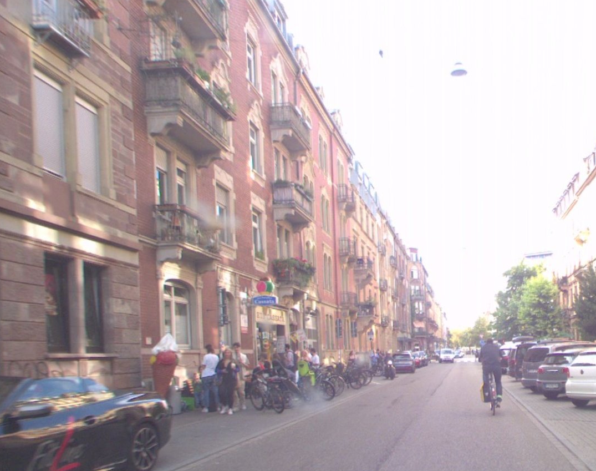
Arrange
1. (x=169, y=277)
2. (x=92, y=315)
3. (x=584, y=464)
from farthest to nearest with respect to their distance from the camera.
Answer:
(x=169, y=277) → (x=92, y=315) → (x=584, y=464)

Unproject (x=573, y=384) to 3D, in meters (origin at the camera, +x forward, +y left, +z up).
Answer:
(11.21, -6.41, -3.31)

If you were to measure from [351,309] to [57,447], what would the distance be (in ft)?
101

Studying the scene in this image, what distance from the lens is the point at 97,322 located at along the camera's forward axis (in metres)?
14.0

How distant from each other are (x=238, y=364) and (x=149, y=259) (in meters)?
3.69

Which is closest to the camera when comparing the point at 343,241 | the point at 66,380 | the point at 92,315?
the point at 66,380

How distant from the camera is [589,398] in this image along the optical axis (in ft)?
36.1

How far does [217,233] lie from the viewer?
19.9 meters

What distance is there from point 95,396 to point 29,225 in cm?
606

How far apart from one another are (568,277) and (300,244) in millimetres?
38362

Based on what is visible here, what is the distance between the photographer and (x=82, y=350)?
12.8 meters

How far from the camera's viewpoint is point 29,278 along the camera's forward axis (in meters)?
11.8

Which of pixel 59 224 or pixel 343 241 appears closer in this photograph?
pixel 59 224

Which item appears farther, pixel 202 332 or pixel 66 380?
pixel 202 332

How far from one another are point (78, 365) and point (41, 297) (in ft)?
5.34

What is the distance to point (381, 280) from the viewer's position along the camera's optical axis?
53.9 metres

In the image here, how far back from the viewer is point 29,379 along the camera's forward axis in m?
11.3

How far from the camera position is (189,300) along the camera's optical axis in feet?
59.0

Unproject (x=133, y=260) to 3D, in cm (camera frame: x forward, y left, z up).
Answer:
(1497, 376, -74)

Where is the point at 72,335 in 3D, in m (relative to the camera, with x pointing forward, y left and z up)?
(12.78, 4.46, -2.19)

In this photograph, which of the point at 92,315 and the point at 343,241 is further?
the point at 343,241

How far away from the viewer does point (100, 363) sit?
13.2 m

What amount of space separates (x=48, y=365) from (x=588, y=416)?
10.8 metres
